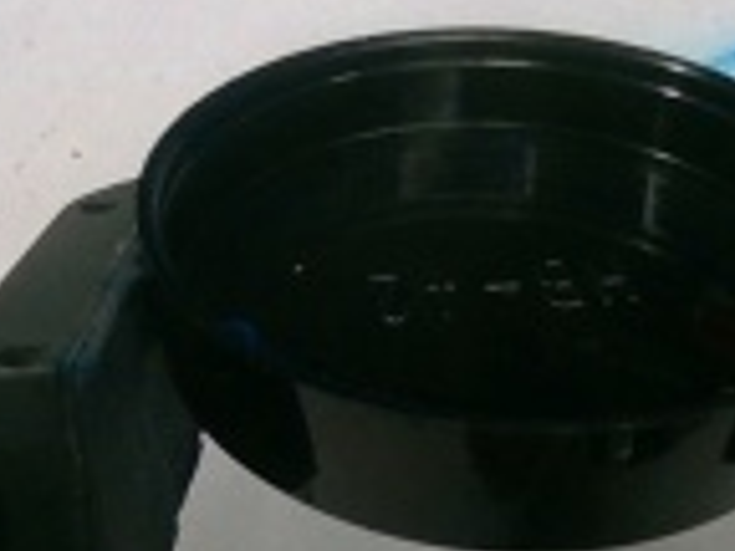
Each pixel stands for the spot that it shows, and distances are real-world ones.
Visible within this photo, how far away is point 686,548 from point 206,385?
78 mm

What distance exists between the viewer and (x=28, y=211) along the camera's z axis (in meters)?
0.178

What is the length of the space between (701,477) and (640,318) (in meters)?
0.023

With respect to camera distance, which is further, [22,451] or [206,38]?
[206,38]

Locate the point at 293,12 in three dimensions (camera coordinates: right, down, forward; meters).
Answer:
(-0.012, -0.044, 0.188)

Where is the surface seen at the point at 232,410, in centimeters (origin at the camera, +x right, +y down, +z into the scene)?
(-0.9, 0.9, 7.1)

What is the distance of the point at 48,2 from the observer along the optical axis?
7.98 inches

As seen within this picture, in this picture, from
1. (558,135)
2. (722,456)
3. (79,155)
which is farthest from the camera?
(79,155)

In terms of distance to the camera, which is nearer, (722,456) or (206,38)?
(722,456)

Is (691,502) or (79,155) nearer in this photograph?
(691,502)

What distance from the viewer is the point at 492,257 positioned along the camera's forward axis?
0.091 m

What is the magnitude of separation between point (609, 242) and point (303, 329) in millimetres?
26

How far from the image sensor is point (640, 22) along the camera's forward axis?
17.1 centimetres

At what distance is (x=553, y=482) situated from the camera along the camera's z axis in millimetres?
61

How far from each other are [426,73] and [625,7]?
94 mm

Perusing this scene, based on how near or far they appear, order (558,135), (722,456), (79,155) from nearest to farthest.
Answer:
1. (722,456)
2. (558,135)
3. (79,155)

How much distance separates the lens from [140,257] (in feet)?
0.259

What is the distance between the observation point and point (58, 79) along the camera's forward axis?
7.56 inches

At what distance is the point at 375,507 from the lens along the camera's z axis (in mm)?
66

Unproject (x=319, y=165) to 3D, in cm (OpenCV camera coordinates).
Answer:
(-0.4, -0.9, 9.1)

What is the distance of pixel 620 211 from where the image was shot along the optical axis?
9.2cm
